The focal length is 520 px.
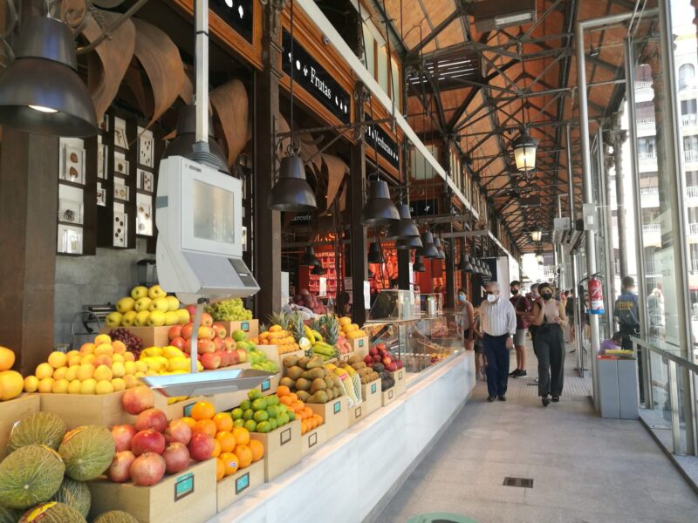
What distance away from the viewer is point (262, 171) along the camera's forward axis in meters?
5.23

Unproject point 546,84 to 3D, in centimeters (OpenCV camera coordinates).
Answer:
(483, -434, 1283)

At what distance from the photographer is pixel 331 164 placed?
303 inches

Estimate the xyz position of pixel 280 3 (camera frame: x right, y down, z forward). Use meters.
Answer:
(-0.67, -2.52, 5.13)

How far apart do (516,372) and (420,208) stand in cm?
545

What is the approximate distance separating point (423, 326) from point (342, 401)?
323 centimetres

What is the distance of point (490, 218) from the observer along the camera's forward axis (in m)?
24.1

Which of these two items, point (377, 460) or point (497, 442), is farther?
point (497, 442)

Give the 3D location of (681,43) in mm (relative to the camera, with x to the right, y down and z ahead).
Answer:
(2818, -1850, 4441)

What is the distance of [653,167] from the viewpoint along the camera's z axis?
5.53 m

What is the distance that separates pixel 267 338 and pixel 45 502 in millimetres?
2197

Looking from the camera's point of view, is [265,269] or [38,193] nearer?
[38,193]

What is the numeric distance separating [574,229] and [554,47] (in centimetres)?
437

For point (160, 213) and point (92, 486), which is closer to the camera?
point (160, 213)

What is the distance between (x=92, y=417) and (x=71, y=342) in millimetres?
3171

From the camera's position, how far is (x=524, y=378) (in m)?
10.1

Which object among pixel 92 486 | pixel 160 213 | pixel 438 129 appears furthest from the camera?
pixel 438 129

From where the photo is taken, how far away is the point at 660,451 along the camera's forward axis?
5.23 metres

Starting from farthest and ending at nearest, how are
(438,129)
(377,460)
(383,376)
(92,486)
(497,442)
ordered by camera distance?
1. (438,129)
2. (497,442)
3. (383,376)
4. (377,460)
5. (92,486)

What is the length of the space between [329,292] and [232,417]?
13.5 m

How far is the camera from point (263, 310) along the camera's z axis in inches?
203

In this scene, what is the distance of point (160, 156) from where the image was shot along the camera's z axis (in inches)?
240

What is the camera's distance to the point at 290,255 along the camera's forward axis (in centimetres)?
1731
